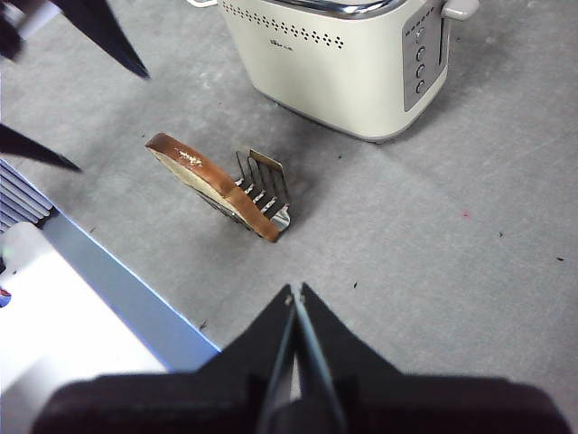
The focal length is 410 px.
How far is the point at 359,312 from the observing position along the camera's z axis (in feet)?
1.276

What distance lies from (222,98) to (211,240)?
0.238 meters

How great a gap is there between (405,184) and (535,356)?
0.203 m

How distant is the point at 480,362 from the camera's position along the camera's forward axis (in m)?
0.342

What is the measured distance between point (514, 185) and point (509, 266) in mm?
90

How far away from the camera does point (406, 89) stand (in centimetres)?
41.9

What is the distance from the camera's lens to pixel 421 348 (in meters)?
0.359

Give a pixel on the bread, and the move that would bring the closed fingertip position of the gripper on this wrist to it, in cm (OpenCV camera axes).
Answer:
(212,180), offset (-6.5, -5.6, 18.7)

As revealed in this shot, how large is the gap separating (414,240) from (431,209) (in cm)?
4.0

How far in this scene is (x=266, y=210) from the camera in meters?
0.475

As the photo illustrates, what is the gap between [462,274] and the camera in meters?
0.383

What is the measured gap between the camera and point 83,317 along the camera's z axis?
459mm

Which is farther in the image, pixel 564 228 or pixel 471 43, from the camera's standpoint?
pixel 471 43

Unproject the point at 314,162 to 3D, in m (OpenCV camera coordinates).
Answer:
(0.023, -0.065, 0.496)

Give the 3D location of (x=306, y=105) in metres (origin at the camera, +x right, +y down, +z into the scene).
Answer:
(0.013, -0.134, 0.495)

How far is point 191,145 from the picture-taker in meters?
0.565

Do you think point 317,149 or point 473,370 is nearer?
point 473,370
